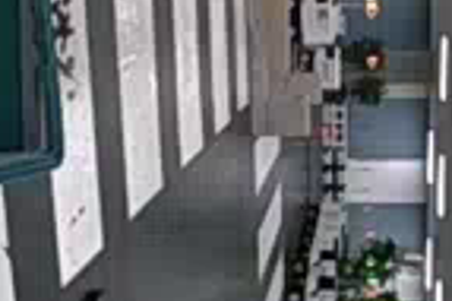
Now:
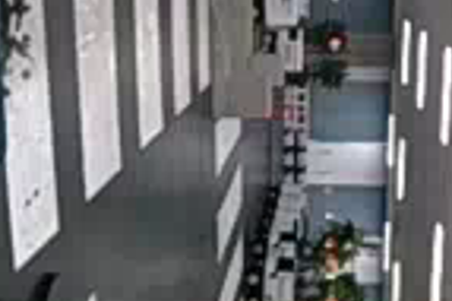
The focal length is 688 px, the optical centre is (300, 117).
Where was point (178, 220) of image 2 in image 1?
[219, 238]
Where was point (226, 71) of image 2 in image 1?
[264, 90]
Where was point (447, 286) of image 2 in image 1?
out of view
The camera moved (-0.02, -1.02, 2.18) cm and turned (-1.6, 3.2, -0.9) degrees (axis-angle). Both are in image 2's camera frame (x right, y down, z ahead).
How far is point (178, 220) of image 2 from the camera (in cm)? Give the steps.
Match in image 1: (219, 238)
Lens distortion: small
With the camera's turn undone = (219, 238) rotated by (1.6, -3.2, 0.9) degrees = (178, 218)
Parallax in y = 218 − 220 = -2 px, too small to triangulate
Estimated depth ≈ 516.0 cm
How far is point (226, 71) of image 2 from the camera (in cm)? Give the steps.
Match in image 1: (264, 90)
Lens distortion: small
With the camera's turn undone = (264, 90) rotated by (1.6, -3.2, 0.9) degrees = (226, 70)
Parallax in y = 70 − 71 = -1 px, too small to triangulate
Estimated depth ≈ 673.1 cm
